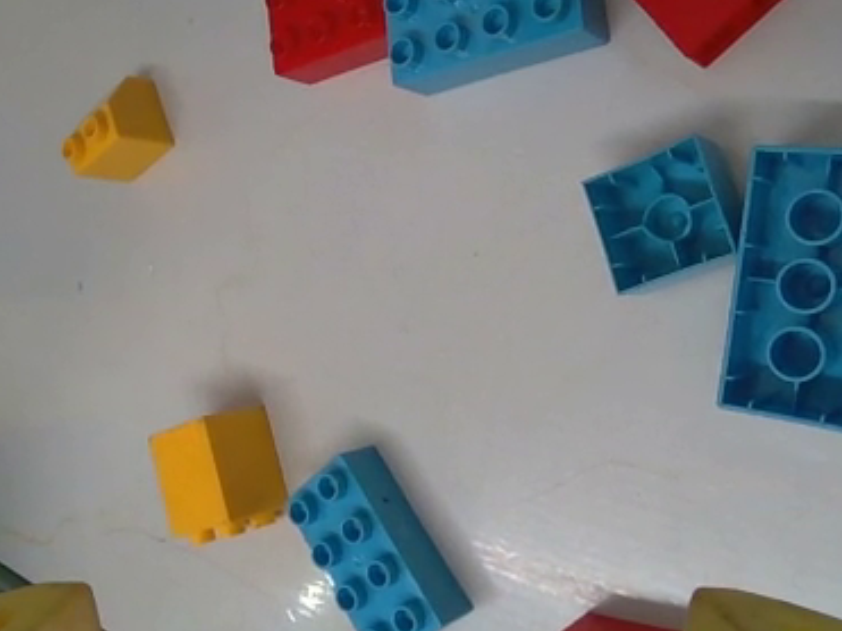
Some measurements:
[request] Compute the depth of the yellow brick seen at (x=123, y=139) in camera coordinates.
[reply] 34.3 cm from the camera.
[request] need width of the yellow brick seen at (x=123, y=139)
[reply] Somewhere near 4.2 cm.
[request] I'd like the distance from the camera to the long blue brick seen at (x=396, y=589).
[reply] It's 28.0 cm away.
